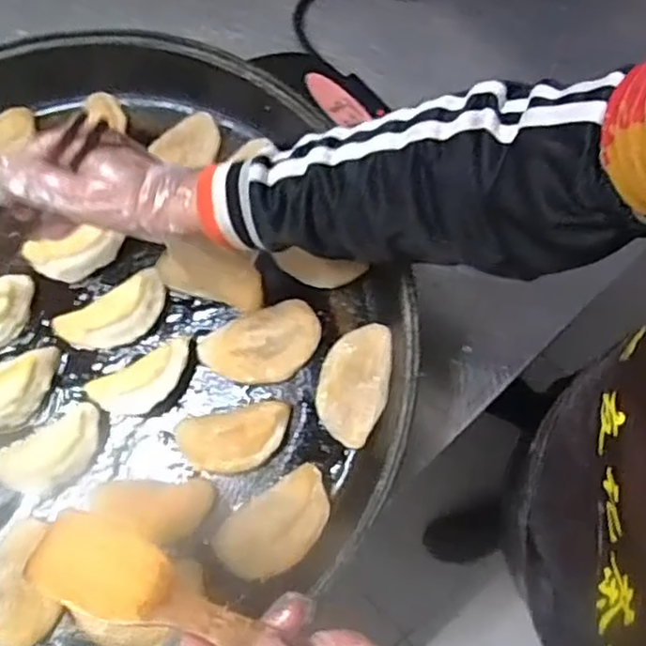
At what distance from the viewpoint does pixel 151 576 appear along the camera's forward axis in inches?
16.57

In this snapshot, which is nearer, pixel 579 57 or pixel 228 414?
pixel 228 414

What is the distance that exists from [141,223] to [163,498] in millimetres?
226

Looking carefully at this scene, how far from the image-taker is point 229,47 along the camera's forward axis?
0.719 meters

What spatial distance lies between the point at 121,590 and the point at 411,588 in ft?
3.268

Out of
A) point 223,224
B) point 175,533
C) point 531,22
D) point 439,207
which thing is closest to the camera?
point 439,207

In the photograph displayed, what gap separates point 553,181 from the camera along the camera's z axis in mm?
325

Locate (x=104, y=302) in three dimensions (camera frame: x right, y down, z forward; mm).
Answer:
(-185, -17, 574)

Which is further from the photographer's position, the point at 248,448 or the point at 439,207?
the point at 248,448

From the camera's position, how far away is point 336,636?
394mm

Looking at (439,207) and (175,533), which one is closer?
(439,207)

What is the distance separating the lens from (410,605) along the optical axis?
129.1cm

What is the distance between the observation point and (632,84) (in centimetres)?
29.7

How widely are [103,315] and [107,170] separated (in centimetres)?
17.2

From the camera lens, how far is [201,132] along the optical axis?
24.29 inches

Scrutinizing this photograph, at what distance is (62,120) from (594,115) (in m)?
0.508

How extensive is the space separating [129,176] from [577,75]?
0.804 metres

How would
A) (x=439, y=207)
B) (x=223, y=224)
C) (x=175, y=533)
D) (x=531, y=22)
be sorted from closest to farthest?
(x=439, y=207) < (x=223, y=224) < (x=175, y=533) < (x=531, y=22)

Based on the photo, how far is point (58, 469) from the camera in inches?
21.68

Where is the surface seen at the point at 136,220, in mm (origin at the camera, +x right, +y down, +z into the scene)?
(-122, -67, 442)

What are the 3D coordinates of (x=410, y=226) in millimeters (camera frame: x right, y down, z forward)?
(53, -58, 408)

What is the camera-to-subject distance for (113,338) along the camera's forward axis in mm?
582

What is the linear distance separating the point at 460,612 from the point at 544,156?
1187mm
